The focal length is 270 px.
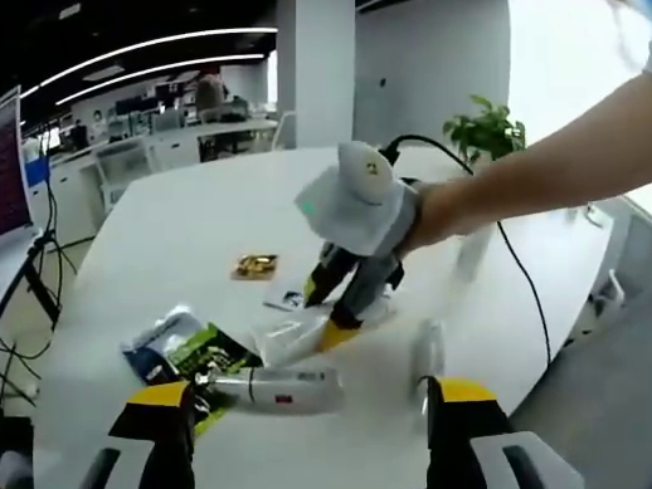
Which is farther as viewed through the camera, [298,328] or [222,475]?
[298,328]

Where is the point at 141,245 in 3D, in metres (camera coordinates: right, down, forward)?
(-0.377, -0.003, 0.454)

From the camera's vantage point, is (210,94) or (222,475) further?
(210,94)

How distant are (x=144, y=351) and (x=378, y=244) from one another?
0.940 ft

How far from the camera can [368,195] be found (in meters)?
0.172

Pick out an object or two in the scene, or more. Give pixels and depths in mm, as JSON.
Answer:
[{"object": "round white desk", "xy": [205, 224], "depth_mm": 533}, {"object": "potted plant", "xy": [485, 130], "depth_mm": 823}]

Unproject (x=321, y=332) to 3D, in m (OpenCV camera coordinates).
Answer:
(-0.004, 0.096, 0.280)

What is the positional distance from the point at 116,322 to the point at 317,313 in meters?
0.289

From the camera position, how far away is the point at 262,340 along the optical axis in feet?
0.935

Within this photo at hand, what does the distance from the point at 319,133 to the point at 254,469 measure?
311.4cm

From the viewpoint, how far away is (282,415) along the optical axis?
20.9cm

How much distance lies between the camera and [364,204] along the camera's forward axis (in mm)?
180

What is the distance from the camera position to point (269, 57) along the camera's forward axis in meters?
4.433

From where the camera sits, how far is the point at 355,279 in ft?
0.787

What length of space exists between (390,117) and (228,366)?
11.545ft

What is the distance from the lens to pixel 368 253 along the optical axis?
20.1 cm

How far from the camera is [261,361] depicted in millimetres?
258

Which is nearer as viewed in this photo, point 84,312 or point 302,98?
point 84,312
